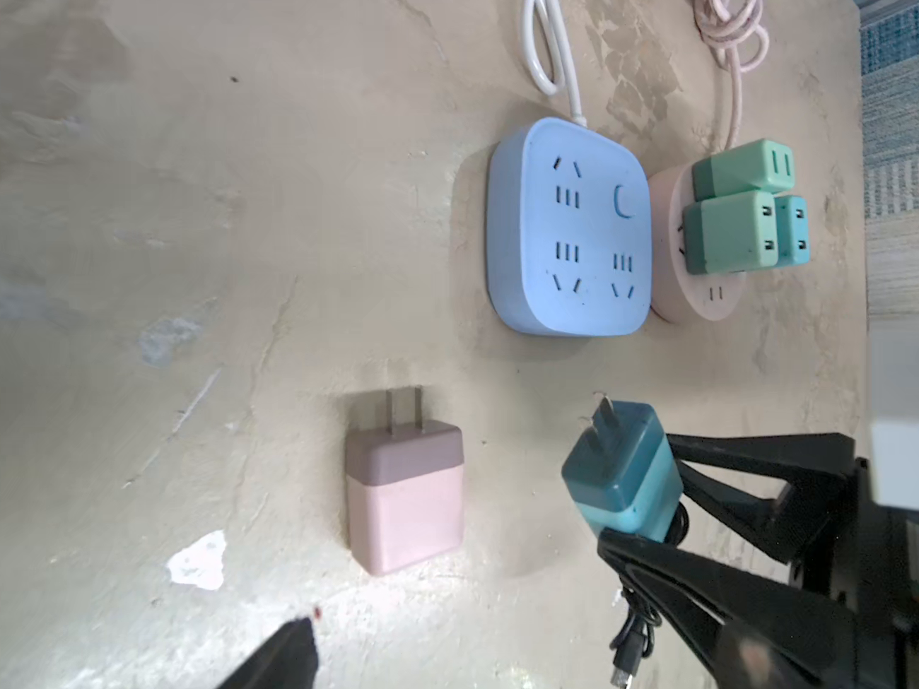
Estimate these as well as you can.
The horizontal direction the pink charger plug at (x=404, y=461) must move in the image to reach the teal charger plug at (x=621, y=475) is right.
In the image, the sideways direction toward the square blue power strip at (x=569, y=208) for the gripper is right.
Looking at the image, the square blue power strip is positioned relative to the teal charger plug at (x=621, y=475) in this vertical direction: up.
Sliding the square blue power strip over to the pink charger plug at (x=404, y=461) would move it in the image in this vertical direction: down.
